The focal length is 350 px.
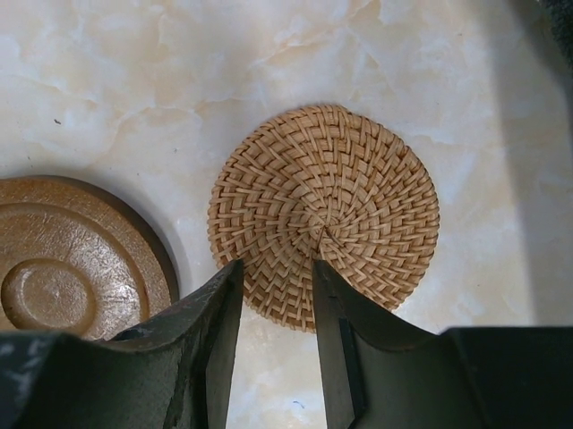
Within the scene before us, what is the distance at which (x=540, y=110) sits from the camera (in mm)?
145

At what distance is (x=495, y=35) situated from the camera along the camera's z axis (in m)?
0.138

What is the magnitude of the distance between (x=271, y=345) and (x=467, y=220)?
107 millimetres

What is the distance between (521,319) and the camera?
0.549 ft

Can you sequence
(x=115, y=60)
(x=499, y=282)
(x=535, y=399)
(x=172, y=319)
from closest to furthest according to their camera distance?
(x=535, y=399)
(x=172, y=319)
(x=115, y=60)
(x=499, y=282)

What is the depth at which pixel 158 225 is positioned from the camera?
15.3cm

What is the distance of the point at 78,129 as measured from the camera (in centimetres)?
14.3

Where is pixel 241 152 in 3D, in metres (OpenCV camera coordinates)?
(-0.018, -0.027, 0.144)

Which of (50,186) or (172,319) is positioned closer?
(172,319)

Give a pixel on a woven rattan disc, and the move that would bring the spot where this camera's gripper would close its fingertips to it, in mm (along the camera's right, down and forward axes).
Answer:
(324, 214), offset (20, -21, -1)

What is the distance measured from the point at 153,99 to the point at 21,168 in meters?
0.064

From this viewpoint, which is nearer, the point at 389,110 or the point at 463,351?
the point at 463,351

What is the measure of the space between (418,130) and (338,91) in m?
0.037

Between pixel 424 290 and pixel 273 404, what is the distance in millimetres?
94

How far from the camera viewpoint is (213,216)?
14.9 cm

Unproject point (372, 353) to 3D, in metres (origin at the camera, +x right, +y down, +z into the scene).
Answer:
(0.013, 0.020, 0.053)

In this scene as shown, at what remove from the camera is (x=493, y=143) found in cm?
14.8

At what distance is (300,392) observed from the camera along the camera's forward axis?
17.4cm
